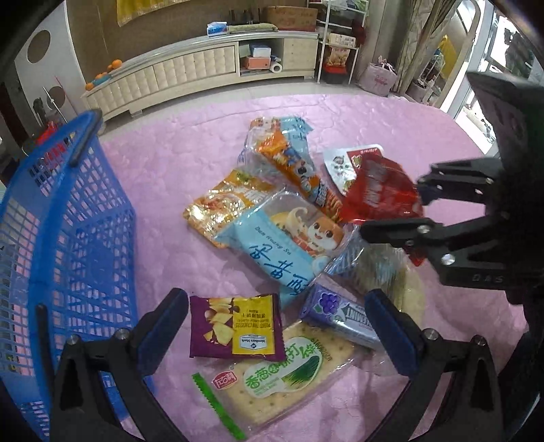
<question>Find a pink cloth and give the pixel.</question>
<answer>x=177, y=163</answer>
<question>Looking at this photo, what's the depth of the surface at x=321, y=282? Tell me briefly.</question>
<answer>About 0.147m from the camera.</answer>
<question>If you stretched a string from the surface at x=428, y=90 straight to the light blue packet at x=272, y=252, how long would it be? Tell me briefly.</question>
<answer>roughly 2.518m</answer>
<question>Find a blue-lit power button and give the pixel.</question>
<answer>This photo doesn't show any blue-lit power button.</answer>
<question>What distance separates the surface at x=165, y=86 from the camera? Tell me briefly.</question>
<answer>Somewhere near 1.000m.</answer>
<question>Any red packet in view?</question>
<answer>Yep.</answer>
